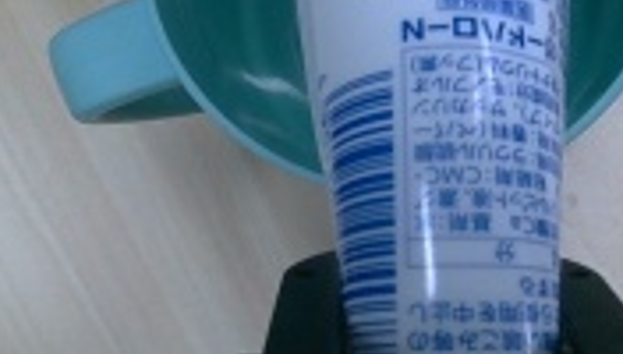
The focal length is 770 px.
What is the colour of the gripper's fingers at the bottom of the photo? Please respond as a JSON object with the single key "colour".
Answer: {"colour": "black"}
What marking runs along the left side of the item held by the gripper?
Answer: A blue striped barcode
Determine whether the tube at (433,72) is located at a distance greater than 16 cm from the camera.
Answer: No.
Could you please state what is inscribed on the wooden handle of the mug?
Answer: The handle of the mug is not wooden but smooth and light blue-green, and no inscription is visible on it.
